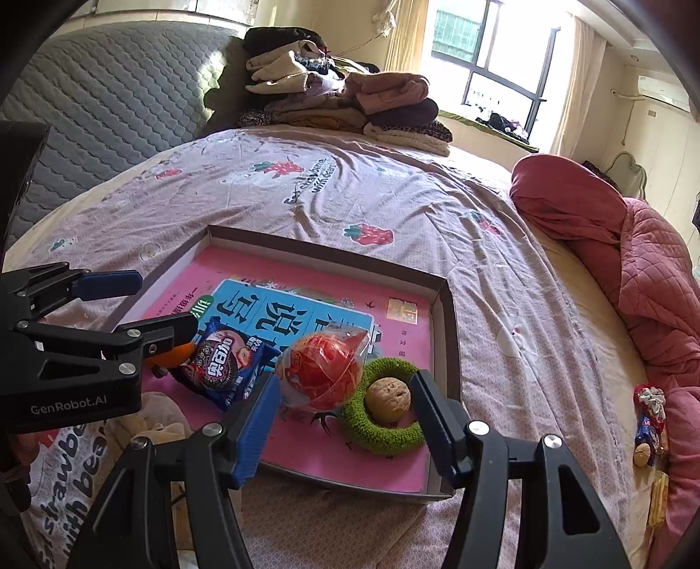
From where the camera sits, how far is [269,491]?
0.139 meters

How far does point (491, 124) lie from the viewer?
2046mm

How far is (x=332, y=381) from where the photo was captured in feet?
0.467

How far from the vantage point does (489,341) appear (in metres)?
0.268

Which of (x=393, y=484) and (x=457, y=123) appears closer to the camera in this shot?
(x=393, y=484)

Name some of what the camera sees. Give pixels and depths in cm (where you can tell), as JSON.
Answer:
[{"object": "green ring", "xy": [385, 433]}, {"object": "walnut", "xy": [388, 399], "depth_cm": 17.6}, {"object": "grey quilted headboard", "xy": [110, 101]}]

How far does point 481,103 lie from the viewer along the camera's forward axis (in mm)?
2211

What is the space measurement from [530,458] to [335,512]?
13.1cm

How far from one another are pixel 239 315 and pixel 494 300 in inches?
11.87

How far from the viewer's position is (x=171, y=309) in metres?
0.232

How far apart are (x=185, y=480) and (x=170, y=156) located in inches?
32.20

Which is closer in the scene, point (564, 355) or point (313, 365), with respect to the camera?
point (313, 365)

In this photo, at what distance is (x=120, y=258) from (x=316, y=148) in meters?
0.597

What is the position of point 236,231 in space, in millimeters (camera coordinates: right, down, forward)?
(-136, -92, 301)

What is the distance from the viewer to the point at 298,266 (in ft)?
1.002

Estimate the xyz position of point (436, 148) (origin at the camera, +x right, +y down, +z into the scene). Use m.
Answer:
(0.378, -0.670, 0.955)

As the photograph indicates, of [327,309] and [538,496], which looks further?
[327,309]

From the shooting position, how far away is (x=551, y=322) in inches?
12.10
